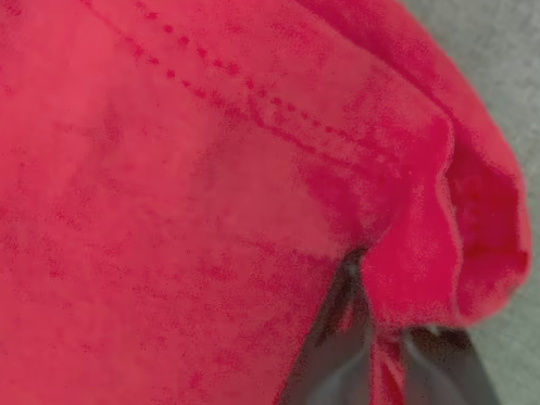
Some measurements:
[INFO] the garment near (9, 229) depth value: 4 inches
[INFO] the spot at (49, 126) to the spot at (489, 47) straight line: 3 inches
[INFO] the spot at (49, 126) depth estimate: 4 inches
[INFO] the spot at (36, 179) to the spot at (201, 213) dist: 1 inch
